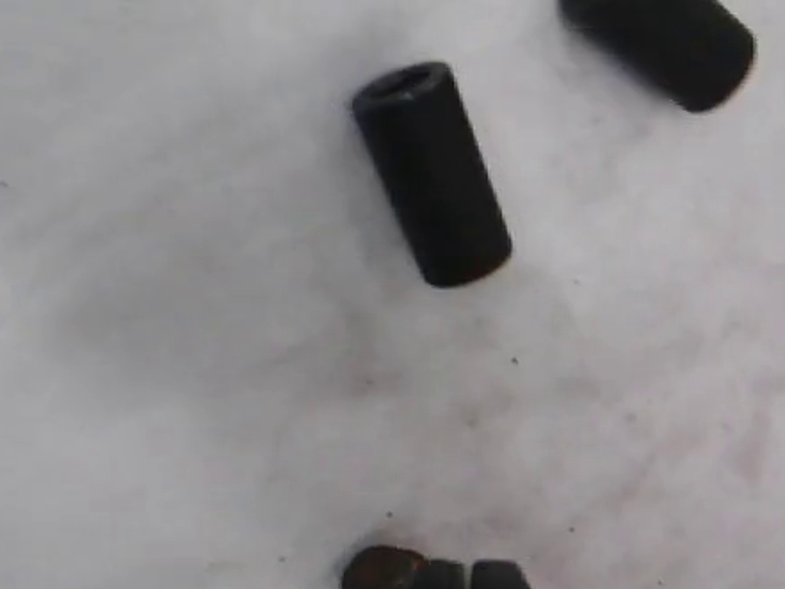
The width of the short black cylindrical metal sleeve at 410,114 is 1.7 cm.
A ruler laid along the short black cylindrical metal sleeve at 410,114 would read about 3.6 cm.
From the lens, the short black cylindrical metal sleeve at 410,114 is about 13.6 cm away.
